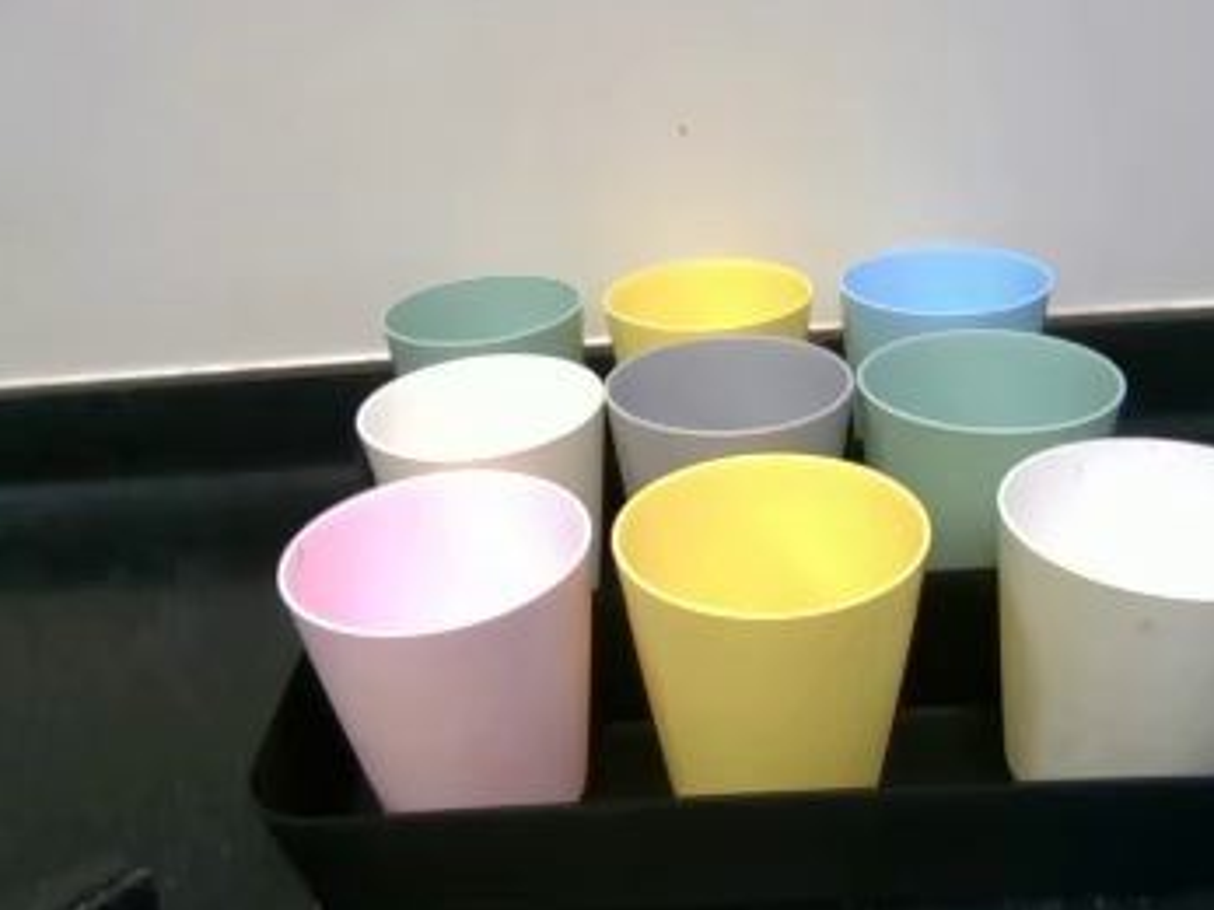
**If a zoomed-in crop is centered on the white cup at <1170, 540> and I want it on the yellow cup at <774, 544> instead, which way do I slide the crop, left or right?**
left

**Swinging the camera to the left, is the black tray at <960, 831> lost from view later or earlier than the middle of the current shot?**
earlier

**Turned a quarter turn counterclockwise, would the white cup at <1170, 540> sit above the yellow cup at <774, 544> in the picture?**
yes

